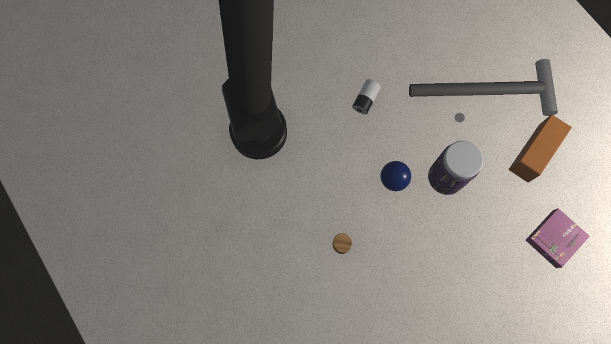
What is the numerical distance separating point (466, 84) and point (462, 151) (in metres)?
0.205

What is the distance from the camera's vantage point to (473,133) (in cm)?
103.1

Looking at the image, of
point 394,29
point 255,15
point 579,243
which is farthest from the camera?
point 394,29

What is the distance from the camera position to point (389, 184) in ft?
3.160

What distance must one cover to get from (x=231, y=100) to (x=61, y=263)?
0.446 meters

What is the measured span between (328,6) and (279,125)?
353 mm

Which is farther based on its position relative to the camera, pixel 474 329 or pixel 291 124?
pixel 291 124

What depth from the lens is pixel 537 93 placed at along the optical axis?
1.042 m

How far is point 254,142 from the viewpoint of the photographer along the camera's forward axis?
993 mm

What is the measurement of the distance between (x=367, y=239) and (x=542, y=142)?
36.4 centimetres

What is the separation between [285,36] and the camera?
109.2 centimetres

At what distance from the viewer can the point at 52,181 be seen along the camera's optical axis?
1.017m

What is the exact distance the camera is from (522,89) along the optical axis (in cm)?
102.9

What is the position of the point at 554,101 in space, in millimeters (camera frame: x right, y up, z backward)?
(481, 136, -1020)

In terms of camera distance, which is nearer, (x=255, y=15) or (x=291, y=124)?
(x=255, y=15)

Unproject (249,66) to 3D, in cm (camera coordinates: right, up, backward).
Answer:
(-7.4, 14.0, -70.2)

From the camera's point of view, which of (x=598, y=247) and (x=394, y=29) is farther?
(x=394, y=29)

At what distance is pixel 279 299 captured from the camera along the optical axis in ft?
3.127

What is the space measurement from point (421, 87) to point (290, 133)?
0.272 metres

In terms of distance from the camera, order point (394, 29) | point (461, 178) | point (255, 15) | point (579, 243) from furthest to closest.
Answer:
point (394, 29)
point (579, 243)
point (461, 178)
point (255, 15)

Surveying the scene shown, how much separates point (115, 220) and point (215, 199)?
0.625ft

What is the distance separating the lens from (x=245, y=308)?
0.950m

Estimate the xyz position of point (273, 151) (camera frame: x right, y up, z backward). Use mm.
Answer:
(-61, 39, -997)
